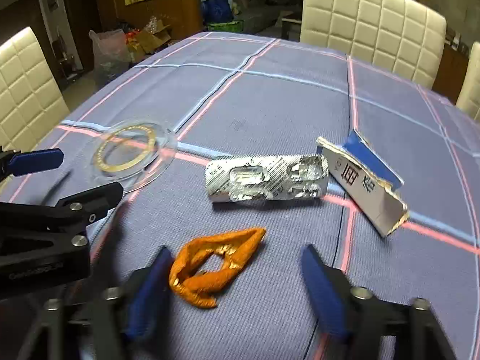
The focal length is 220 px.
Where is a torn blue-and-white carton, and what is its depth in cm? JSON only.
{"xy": [363, 184], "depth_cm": 12.8}
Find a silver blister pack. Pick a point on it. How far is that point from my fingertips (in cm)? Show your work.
Where the fingertips would meet: pixel (238, 256), depth ≈ 12.9 cm
Silver blister pack: pixel (266, 178), depth ≈ 12.8 cm
Forward = object depth - fingertip depth = 12.8 - 12.9 = -0.1 cm
Right of the fingertips ≈ 1.6 cm
Down from the fingertips ≈ -4.6 cm
Total distance = √(forward² + right² + down²) = √((-0.1)² + 1.6² + (-4.6)²) = 4.9 cm
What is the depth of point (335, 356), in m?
0.086
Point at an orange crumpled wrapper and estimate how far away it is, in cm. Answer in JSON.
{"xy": [214, 265], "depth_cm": 12.1}
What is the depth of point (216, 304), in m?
0.108
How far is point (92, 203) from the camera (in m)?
0.110
